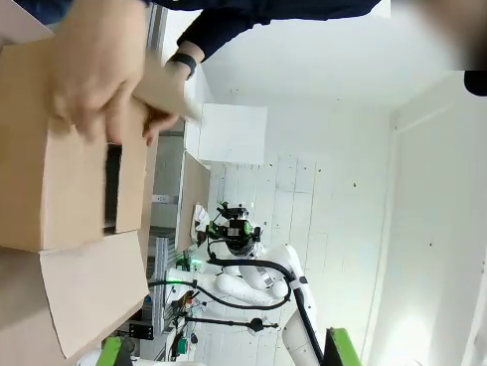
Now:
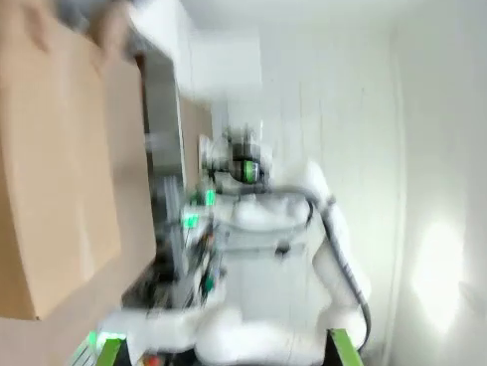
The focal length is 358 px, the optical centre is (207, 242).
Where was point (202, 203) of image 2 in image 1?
[187, 269]
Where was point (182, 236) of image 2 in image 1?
[163, 296]
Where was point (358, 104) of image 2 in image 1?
[348, 196]
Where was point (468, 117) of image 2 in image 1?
[451, 217]
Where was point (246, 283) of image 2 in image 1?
[216, 353]
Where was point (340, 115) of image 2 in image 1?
[329, 204]
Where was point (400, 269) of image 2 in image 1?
[368, 357]
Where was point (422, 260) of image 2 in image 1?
[391, 350]
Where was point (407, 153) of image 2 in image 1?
[389, 247]
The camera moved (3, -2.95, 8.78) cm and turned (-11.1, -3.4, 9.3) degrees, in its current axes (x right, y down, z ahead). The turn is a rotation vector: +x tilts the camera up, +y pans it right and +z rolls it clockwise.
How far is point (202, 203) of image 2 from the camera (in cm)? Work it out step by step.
Same point in image 1: (187, 269)
Lens distortion: small
With the camera's turn undone = (187, 269) rotated by (11.1, 3.4, -9.3) degrees = (207, 201)
Shift in x = 207 - 202 = 5 px, too small to triangulate
Depth ~ 239.2 cm
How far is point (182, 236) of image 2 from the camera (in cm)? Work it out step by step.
Same point in image 1: (163, 296)
Lens distortion: small
With the camera's turn undone = (163, 296) rotated by (11.1, 3.4, -9.3) degrees = (188, 231)
Shift in x = 188 - 182 = 6 px, too small to triangulate
Depth ~ 199.9 cm
